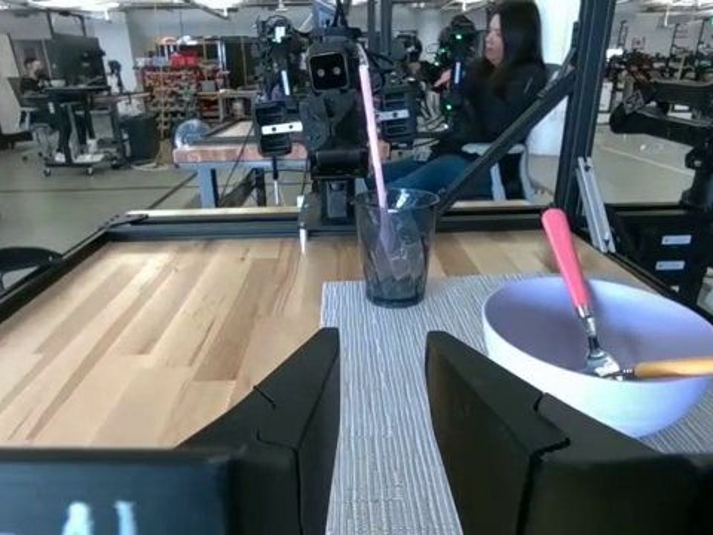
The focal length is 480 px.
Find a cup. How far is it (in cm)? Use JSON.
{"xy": [395, 229], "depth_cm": 48.4}
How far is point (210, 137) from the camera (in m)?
1.928
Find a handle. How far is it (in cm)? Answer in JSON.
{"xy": [554, 217], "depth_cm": 41.5}
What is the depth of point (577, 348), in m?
0.377
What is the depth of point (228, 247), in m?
0.724
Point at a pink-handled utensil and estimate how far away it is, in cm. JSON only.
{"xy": [600, 357], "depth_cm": 35.0}
